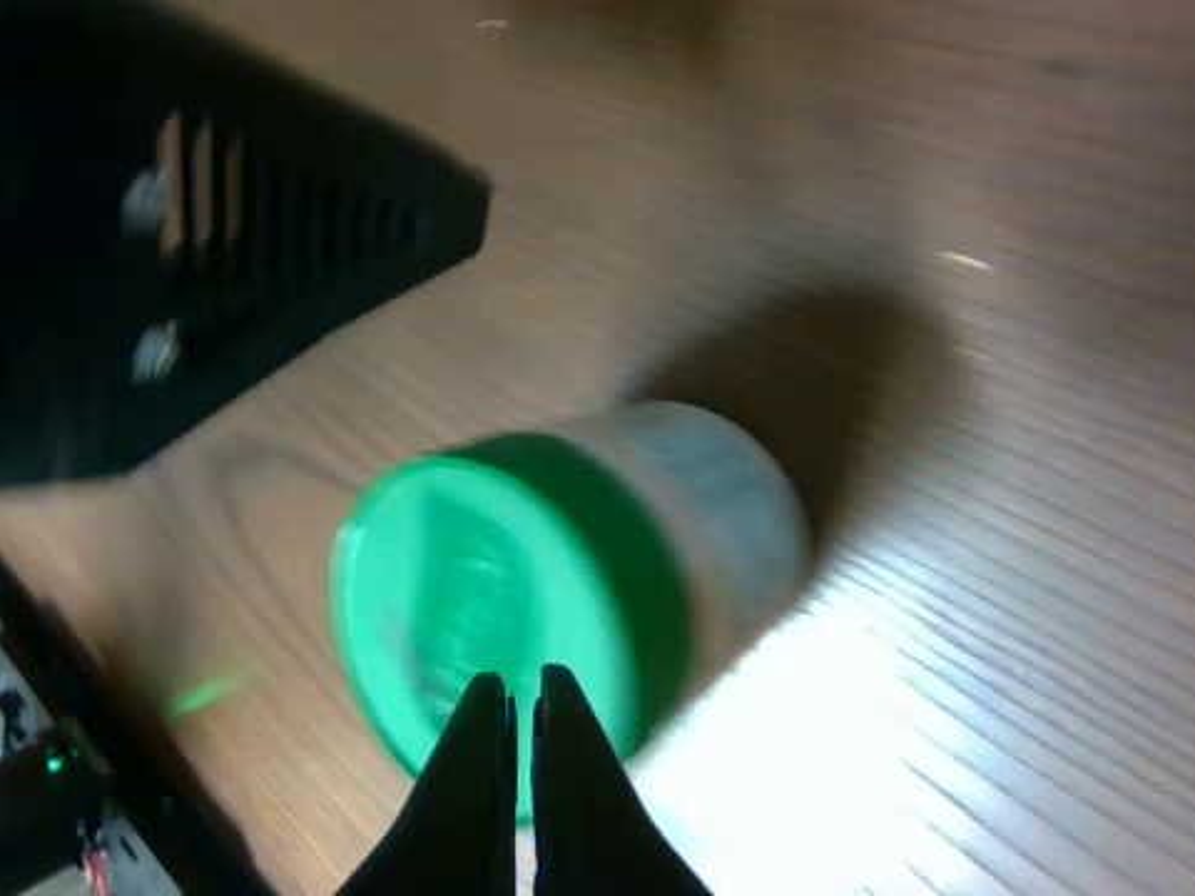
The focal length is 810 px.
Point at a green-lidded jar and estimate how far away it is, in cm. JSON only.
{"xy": [534, 551], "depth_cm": 12.6}
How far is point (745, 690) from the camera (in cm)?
19.7
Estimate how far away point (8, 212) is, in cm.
8.6
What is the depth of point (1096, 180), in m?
0.142
